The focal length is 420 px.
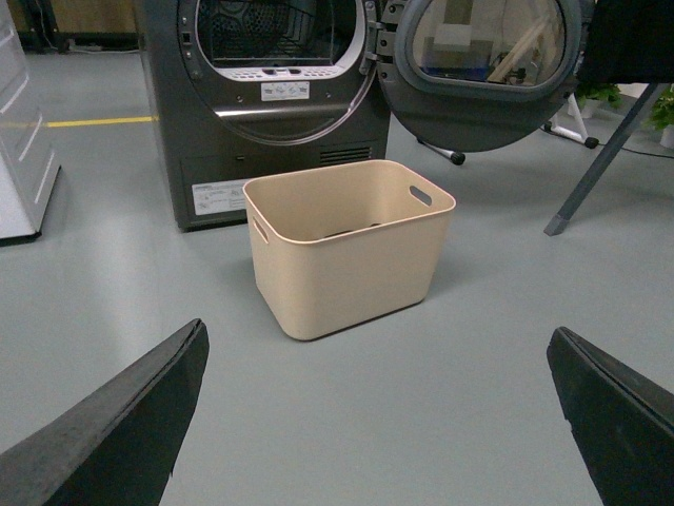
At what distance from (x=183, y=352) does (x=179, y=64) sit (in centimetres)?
97.8

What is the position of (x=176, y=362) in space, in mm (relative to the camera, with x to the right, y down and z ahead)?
(-32, 20, 83)

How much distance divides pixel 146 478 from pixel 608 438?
0.290ft

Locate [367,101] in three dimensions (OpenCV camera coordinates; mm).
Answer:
(78, -405, 1080)

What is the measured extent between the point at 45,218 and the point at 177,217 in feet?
1.353

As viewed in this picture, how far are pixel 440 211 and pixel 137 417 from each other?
75.4cm

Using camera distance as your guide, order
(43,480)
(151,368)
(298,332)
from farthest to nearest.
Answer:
(298,332) → (151,368) → (43,480)

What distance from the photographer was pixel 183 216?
1063 millimetres

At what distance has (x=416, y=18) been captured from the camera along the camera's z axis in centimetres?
94.6

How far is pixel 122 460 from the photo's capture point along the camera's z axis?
68mm

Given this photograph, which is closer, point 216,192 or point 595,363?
point 595,363

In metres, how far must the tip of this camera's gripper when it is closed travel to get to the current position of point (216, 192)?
1.028

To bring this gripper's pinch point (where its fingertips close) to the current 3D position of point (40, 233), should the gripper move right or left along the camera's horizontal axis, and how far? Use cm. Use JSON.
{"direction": "left", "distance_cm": 78.3}

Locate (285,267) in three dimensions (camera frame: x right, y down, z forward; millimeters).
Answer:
(-87, 14, 725)

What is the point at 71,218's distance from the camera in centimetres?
116.1

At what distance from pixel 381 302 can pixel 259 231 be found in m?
0.283

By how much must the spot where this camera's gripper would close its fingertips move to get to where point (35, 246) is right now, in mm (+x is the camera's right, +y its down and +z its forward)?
(-760, -51, 934)

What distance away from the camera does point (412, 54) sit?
0.972 m

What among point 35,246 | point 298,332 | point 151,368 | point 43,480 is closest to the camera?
point 43,480

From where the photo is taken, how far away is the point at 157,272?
986 mm

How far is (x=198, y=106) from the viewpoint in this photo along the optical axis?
3.126 ft

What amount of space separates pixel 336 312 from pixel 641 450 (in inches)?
28.97

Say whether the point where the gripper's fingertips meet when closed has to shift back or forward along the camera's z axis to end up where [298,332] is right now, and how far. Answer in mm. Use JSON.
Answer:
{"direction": "forward", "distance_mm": 706}

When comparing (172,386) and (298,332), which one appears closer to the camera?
(172,386)

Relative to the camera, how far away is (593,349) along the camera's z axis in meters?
0.089

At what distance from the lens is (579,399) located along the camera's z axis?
89mm
